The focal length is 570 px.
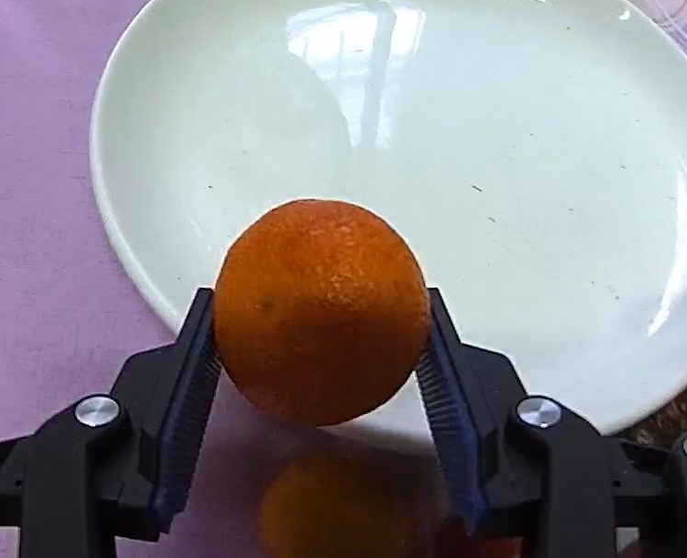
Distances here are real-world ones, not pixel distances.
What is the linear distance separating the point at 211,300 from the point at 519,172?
0.472 feet

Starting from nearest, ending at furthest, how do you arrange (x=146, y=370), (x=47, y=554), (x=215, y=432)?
(x=47, y=554) → (x=146, y=370) → (x=215, y=432)

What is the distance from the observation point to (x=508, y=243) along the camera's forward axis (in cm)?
19.7

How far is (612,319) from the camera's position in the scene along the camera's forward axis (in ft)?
0.601

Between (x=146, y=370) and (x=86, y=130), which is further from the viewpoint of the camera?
(x=86, y=130)

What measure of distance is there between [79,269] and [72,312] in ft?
0.052

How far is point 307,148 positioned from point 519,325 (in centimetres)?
10.1

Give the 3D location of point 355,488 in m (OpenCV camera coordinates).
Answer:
(0.003, 0.053, 0.136)

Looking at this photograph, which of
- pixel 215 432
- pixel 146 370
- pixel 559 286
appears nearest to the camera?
pixel 146 370

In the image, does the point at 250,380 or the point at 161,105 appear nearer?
the point at 250,380

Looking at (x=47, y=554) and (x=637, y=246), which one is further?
(x=637, y=246)

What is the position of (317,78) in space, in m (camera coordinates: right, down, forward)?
(-0.010, -0.082, 0.224)

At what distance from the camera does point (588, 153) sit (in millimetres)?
218

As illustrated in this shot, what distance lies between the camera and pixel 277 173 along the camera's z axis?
20.1cm

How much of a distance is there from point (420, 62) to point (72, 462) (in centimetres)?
21.5

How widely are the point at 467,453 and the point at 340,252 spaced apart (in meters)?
0.042

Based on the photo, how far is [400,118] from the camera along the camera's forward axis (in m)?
0.218

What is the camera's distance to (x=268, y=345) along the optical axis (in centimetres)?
10.1

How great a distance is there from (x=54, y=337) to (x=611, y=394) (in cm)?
17.2

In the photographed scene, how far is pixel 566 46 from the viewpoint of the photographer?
0.809 ft

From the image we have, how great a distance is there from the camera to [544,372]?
0.174 metres

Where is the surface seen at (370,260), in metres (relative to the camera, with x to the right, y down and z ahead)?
(0.005, -0.003, 0.103)

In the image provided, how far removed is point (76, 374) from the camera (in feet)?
0.539
